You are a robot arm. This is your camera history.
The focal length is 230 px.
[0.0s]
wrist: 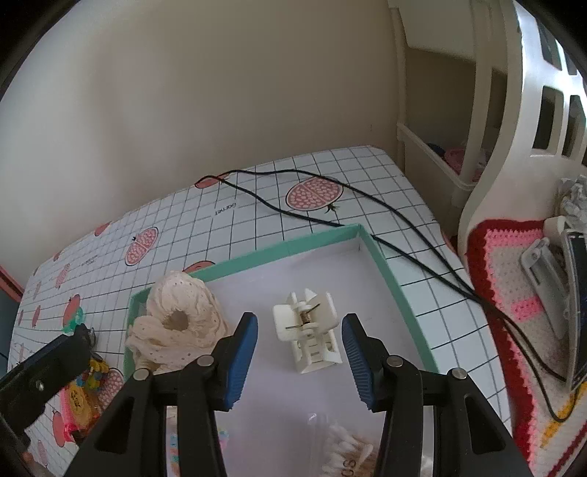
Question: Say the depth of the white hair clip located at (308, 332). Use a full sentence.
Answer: The z-distance from the camera to the white hair clip located at (308, 332) is 0.120 meters.

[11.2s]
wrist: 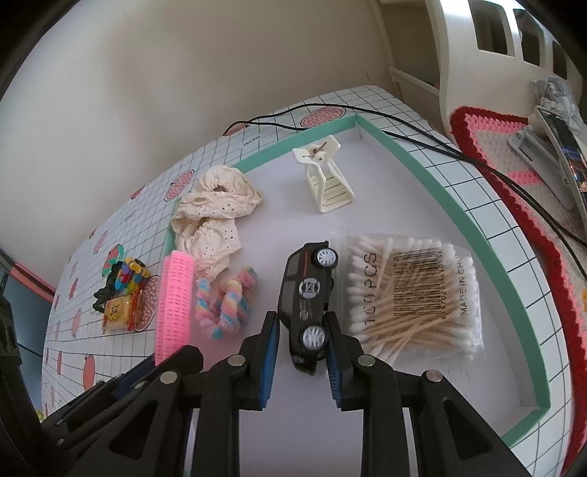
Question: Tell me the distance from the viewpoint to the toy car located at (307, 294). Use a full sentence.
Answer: The distance between the lens and the toy car located at (307, 294) is 0.106 meters.

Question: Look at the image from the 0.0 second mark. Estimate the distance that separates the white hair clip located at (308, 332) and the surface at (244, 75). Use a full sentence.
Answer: The direct distance between the white hair clip located at (308, 332) and the surface at (244, 75) works out to 0.377 meters.

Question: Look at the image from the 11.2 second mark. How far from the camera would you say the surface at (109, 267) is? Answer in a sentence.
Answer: The distance between the camera and the surface at (109, 267) comes out to 0.305 meters.

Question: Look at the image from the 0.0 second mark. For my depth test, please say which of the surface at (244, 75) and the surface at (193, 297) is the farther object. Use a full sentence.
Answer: Of the surface at (244, 75) and the surface at (193, 297), the more distant from the viewpoint is the surface at (244, 75).

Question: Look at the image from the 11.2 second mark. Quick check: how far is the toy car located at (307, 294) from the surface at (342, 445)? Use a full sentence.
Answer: In the real scene, the toy car located at (307, 294) and the surface at (342, 445) are separated by 0.091 meters, point to point.

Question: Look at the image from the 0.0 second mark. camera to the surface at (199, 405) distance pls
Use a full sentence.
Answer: Looking through the camera, the surface at (199, 405) is about 0.053 meters away.

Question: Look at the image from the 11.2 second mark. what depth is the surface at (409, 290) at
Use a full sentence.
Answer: From the look of it, the surface at (409, 290) is 0.100 meters from the camera.

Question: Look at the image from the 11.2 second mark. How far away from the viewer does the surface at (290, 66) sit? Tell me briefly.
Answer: The surface at (290, 66) is at a depth of 0.330 meters.

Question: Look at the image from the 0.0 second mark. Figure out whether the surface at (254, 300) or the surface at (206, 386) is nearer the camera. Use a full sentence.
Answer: Comparing the surface at (206, 386) and the surface at (254, 300), the smaller distance from the camera belongs to the surface at (206, 386).

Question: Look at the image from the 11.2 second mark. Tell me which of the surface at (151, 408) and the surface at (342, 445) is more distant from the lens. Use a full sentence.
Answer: Between the surface at (342, 445) and the surface at (151, 408), the one that lies farther from the camera is the surface at (342, 445).

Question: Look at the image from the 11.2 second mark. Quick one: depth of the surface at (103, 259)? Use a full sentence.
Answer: The camera sees the surface at (103, 259) at a depth of 0.342 meters.

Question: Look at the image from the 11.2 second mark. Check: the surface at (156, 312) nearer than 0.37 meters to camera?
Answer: yes

